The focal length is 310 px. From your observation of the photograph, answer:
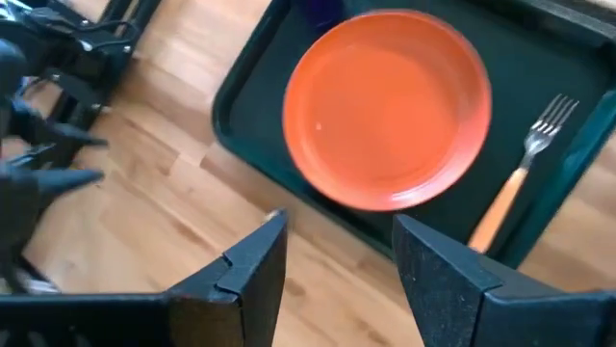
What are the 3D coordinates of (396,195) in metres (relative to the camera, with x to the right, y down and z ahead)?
(0.102, 0.025, 0.386)

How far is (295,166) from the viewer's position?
1.457 ft

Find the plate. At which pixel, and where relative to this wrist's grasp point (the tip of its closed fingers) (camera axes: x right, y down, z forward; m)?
(391,121), offset (0.092, -0.088, 0.303)

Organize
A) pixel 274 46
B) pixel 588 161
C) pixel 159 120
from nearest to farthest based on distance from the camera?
pixel 588 161
pixel 274 46
pixel 159 120

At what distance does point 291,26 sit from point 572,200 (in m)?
0.430

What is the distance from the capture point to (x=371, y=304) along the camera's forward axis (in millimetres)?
408

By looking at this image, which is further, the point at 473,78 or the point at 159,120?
the point at 159,120

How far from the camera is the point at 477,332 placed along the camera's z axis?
61 millimetres

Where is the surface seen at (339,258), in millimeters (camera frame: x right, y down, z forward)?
(35, 114, 422)

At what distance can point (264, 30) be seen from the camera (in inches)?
17.95

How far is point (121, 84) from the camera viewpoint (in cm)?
53.2

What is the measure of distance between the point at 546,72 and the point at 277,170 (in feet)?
1.180

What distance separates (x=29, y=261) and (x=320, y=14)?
65.2cm

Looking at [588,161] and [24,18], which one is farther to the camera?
[24,18]

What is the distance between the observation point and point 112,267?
20.05 inches

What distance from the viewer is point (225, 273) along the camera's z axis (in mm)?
65

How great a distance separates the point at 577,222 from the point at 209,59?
0.545 metres

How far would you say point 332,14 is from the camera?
1.398ft
